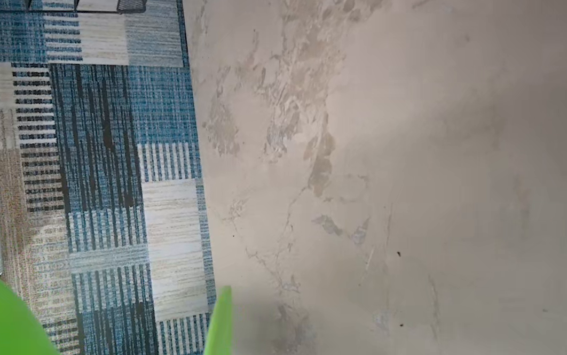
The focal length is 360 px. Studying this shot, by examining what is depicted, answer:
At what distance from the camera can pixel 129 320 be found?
1.983 feet

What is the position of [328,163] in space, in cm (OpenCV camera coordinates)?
(3.8, -1.0, 36.4)

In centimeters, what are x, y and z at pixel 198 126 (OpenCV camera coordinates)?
(-15.3, -8.3, 64.0)

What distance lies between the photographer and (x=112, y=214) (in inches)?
24.20

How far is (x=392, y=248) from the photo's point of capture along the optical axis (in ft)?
1.00

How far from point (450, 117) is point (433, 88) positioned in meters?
0.02

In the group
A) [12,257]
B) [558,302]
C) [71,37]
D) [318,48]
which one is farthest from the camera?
[71,37]

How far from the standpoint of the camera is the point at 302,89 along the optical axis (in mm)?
393

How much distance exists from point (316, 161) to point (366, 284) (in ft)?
0.39

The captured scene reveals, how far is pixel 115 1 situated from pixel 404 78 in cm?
60.1

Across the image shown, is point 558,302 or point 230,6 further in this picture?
point 230,6

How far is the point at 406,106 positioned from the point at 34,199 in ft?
1.88

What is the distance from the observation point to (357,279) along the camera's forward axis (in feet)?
1.11

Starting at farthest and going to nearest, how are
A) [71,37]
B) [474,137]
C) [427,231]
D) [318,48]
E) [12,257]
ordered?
[71,37] → [12,257] → [318,48] → [427,231] → [474,137]

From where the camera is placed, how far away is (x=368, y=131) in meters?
0.32

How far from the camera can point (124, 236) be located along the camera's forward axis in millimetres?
621

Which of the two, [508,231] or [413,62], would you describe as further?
[413,62]

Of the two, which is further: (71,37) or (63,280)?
(71,37)

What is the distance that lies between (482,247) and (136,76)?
2.047 feet

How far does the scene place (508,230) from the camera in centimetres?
24.1

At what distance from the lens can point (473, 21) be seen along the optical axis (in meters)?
0.26

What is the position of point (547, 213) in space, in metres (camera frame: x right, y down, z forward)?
(0.132, 0.020, 0.226)

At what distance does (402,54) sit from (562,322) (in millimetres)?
180
